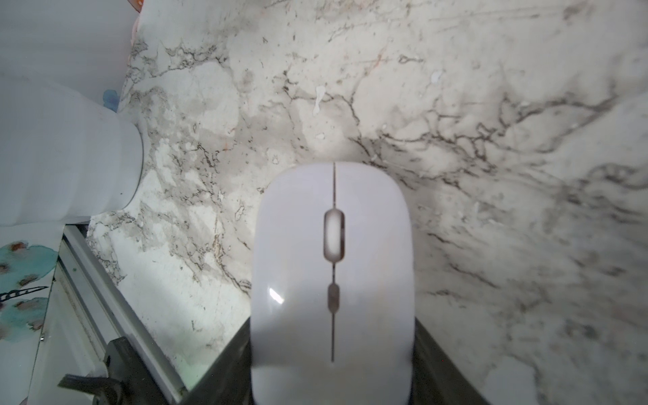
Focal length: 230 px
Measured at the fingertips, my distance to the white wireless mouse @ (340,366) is 3 centimetres.
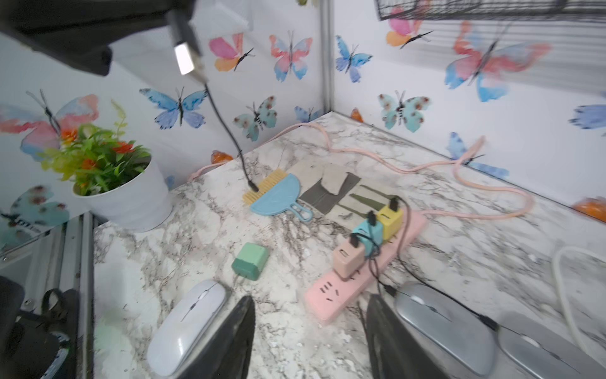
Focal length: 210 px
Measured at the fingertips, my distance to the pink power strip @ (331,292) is 21 centimetres.
